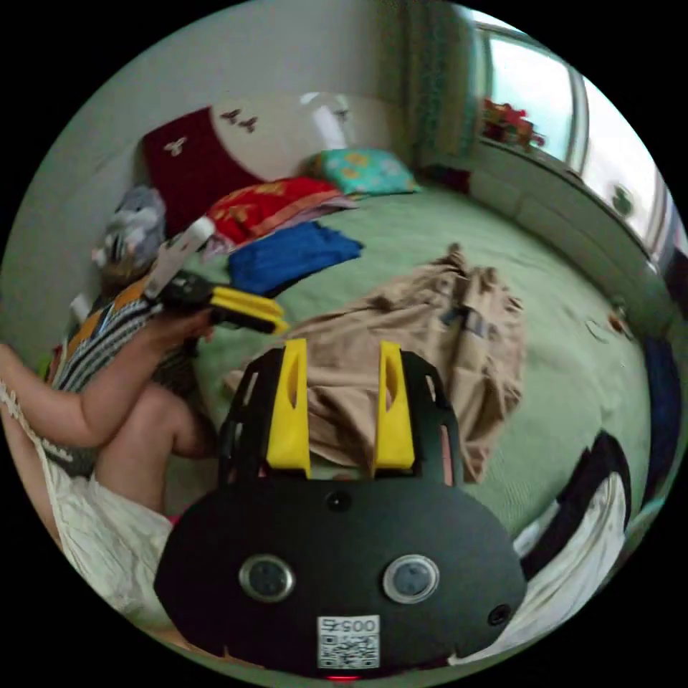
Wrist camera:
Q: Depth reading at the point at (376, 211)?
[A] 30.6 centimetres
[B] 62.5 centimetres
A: [B]
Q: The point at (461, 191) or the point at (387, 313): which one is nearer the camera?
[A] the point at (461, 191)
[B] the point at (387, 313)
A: [B]
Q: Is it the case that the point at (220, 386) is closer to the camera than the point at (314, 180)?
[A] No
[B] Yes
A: [B]
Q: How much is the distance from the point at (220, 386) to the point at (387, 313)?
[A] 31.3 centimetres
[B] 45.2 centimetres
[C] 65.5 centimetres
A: [A]
